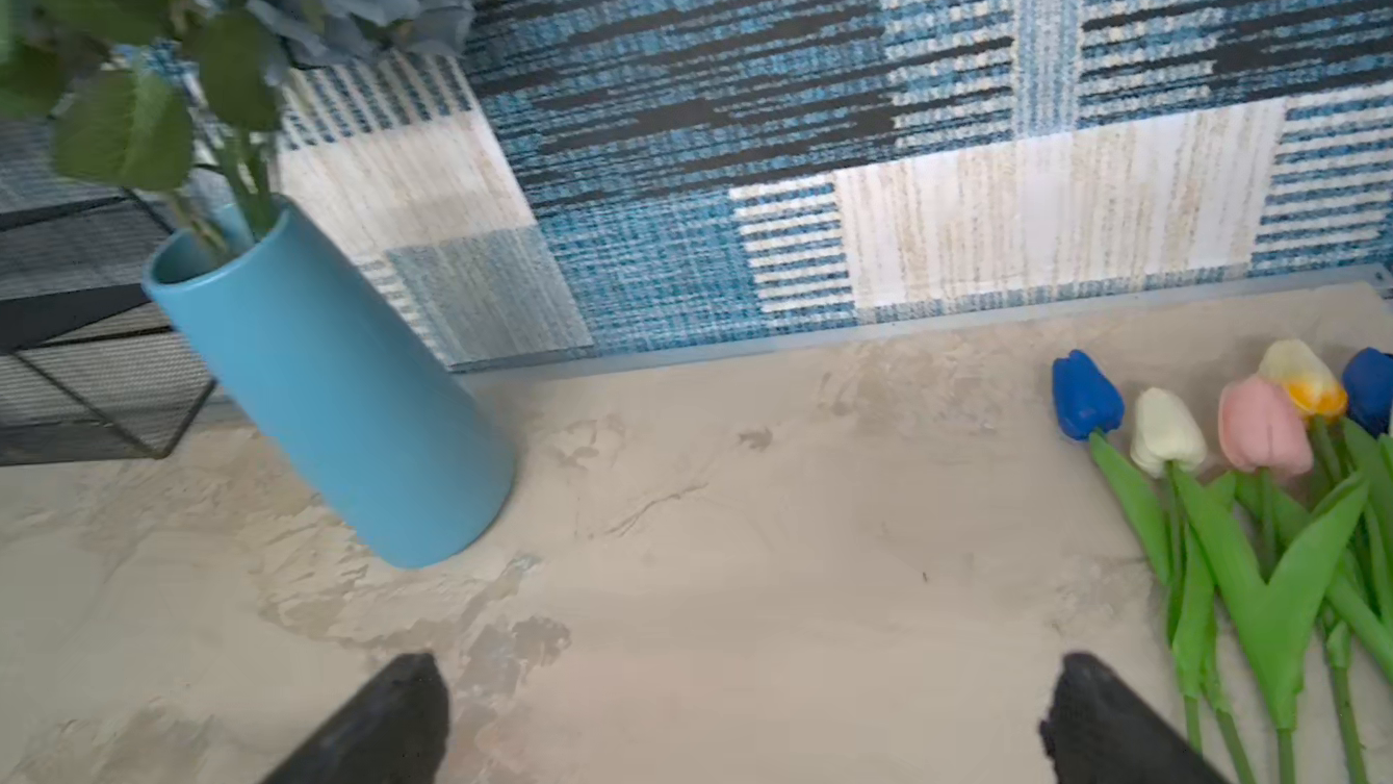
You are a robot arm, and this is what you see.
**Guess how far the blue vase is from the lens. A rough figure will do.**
It's about 0.34 m away.

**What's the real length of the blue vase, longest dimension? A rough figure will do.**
I'd put the blue vase at 0.21 m.

